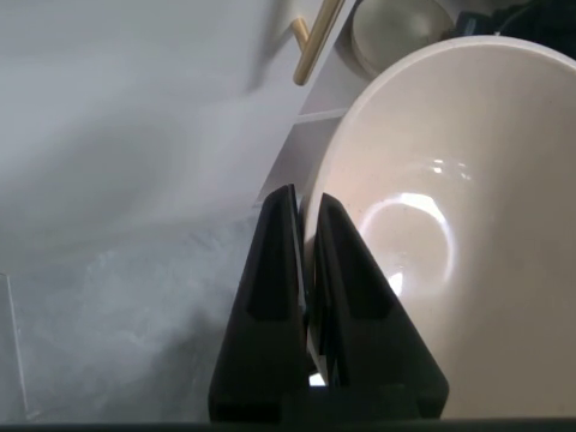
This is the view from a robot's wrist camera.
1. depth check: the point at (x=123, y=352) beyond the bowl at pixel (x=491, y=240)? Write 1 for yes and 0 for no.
1
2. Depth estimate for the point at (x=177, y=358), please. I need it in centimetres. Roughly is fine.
70 cm
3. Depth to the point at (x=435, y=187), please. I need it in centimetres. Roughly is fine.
17 cm
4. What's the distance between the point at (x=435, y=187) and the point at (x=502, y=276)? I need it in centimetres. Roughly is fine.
5 cm
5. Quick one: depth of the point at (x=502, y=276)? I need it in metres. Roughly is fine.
0.17 m
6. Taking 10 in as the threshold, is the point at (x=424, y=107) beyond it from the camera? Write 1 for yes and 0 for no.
0
